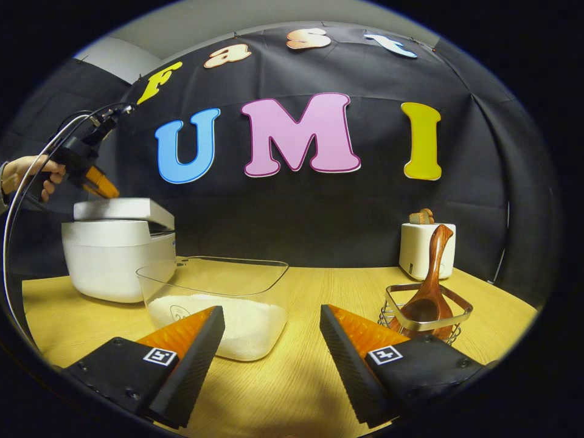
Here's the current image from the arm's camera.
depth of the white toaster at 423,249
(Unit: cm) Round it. About 41 cm
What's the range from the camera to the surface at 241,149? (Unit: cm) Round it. About 58 cm
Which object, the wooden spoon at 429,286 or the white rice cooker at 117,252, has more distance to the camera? The white rice cooker
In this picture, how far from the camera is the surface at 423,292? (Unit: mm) About 162 mm
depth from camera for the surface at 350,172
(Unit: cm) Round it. About 55 cm
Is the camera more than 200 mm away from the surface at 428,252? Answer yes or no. Yes
